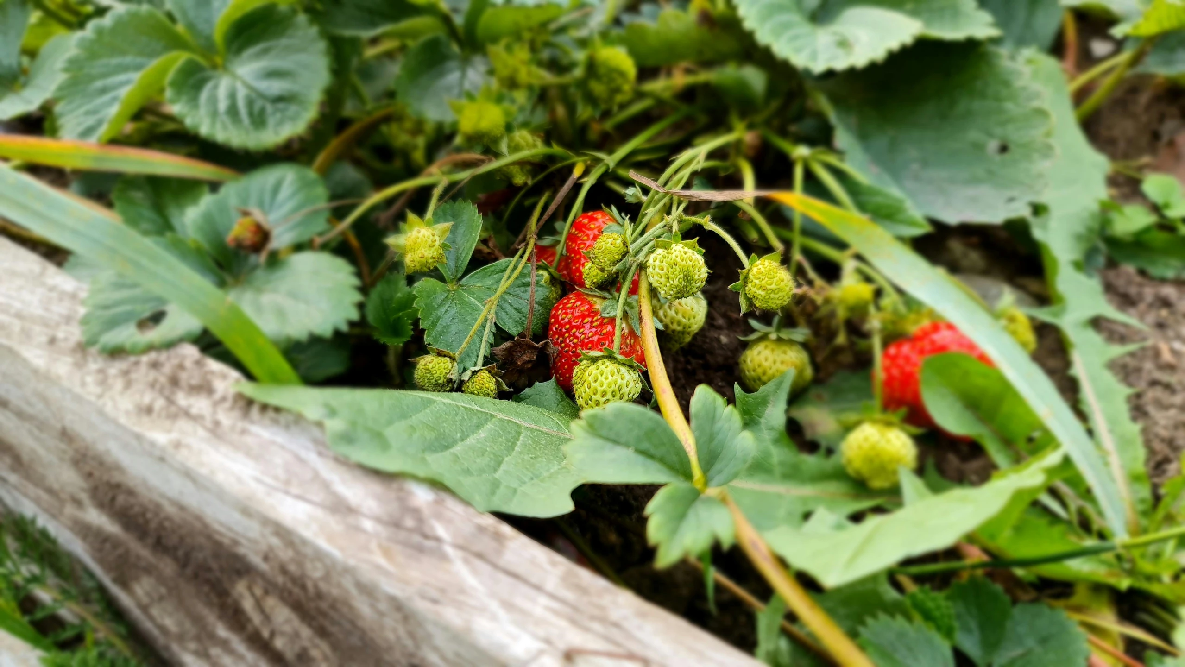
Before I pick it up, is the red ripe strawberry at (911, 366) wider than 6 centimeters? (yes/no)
No
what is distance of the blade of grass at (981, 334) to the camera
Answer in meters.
Roughly 0.236 meters
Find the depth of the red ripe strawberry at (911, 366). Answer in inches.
Roughly 10.6 inches
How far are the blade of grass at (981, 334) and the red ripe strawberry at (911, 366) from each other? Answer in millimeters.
Roughly 34 millimeters
